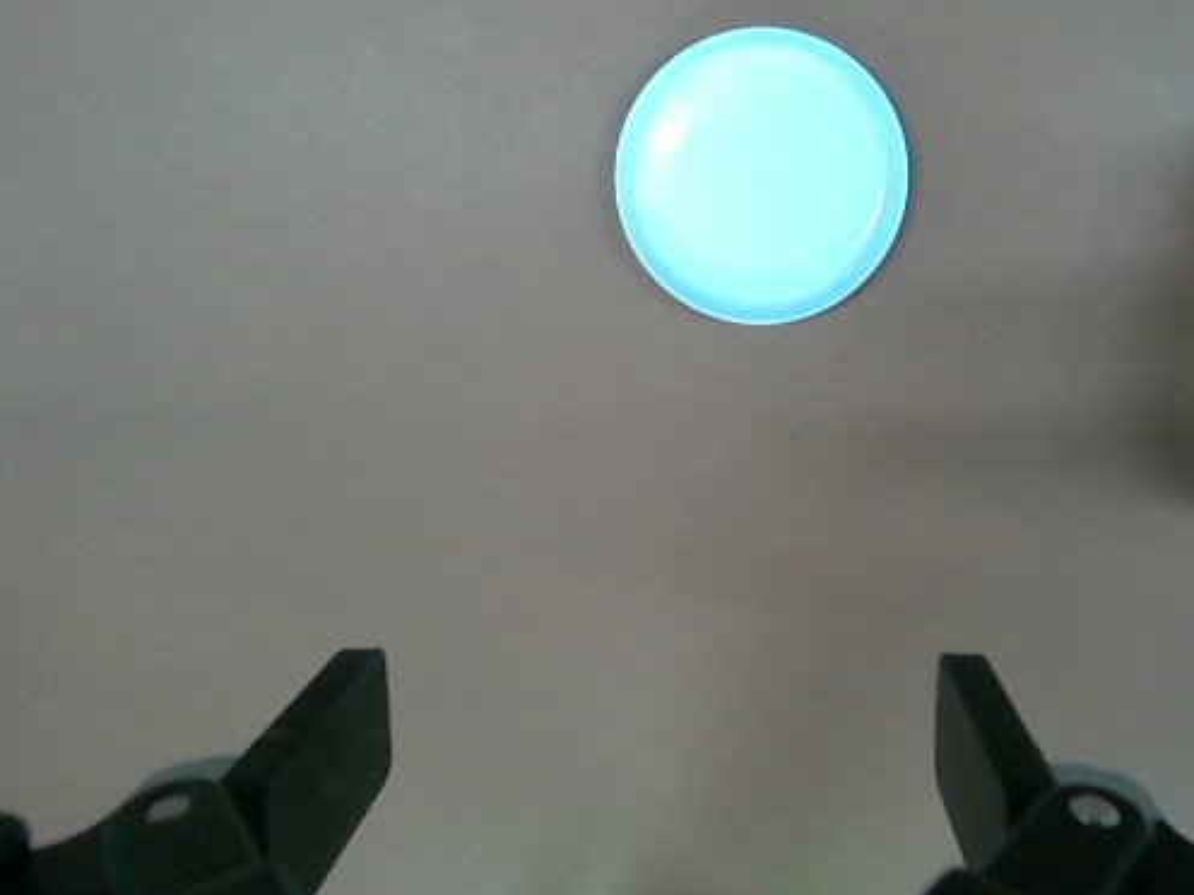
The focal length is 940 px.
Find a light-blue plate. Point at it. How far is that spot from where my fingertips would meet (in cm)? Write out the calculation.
Where the fingertips would meet: pixel (661, 706), depth ≈ 16.4 cm
Light-blue plate: pixel (764, 174), depth ≈ 60.2 cm
Forward = object depth - fingertip depth = 60.2 - 16.4 = 43.8 cm
Right of the fingertips ≈ 3.9 cm
Down from the fingertips ≈ -17.8 cm
Straight-line distance = √(forward² + right² + down²) = √(43.8² + 3.9² + (-17.8)²) = 47.4 cm
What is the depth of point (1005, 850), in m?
0.10
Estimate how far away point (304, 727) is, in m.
0.12
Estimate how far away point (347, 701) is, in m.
0.14
